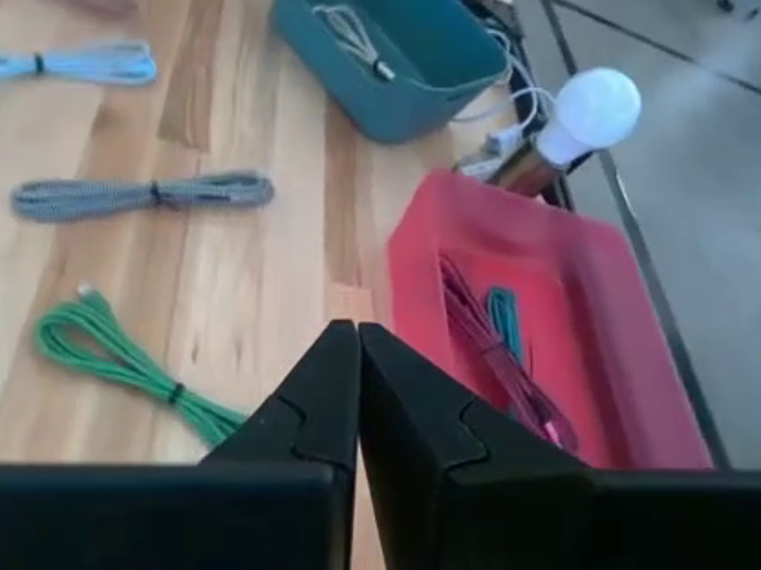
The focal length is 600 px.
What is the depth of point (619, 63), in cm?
310.9
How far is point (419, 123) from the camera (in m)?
0.50
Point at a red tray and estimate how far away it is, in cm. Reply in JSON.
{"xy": [522, 243], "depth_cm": 47.9}
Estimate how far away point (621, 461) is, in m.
0.41
